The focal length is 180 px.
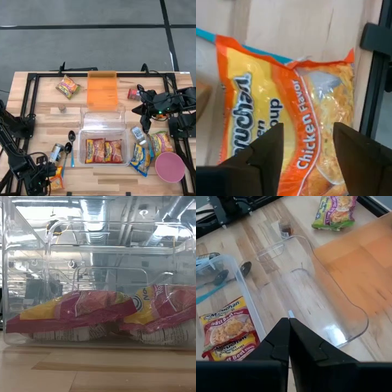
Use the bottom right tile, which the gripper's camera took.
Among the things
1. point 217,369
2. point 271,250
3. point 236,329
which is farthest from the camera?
point 271,250

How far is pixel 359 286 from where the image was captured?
1.465 feet

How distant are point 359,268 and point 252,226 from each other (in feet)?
1.240

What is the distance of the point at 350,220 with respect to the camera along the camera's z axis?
0.500 meters

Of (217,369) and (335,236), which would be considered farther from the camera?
(335,236)

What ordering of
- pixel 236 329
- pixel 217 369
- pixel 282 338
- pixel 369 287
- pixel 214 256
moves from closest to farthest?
1. pixel 217 369
2. pixel 282 338
3. pixel 236 329
4. pixel 369 287
5. pixel 214 256

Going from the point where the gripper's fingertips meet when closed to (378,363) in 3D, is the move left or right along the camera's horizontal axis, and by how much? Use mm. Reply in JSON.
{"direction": "right", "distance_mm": 20}

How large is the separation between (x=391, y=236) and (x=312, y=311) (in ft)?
0.977

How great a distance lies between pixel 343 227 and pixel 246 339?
1.362 ft

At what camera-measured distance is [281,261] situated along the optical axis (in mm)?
515

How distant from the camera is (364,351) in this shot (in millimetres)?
378

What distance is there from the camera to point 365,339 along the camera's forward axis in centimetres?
38.8

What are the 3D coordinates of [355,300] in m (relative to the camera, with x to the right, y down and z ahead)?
(0.142, 0.016, 0.431)

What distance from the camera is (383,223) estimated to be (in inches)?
18.40

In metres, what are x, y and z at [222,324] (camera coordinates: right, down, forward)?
(-0.161, 0.069, 0.380)

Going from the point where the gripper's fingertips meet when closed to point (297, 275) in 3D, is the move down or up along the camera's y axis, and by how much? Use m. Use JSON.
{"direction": "up", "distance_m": 0.068}

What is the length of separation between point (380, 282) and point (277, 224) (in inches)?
14.20

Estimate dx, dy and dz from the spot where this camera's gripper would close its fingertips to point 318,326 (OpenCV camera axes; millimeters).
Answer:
(58, 56, 302)

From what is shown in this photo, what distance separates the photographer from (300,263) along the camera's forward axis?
1.643 ft

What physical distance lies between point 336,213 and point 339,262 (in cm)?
14.8

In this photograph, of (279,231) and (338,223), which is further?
(279,231)

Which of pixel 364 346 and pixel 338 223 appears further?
pixel 338 223

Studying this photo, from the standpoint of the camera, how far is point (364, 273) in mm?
461

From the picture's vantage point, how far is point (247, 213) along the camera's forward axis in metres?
0.626

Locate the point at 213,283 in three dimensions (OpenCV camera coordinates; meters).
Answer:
(-0.242, -0.030, 0.508)

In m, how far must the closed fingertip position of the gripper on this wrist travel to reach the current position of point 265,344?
0.041

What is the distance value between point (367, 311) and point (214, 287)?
1.353 feet
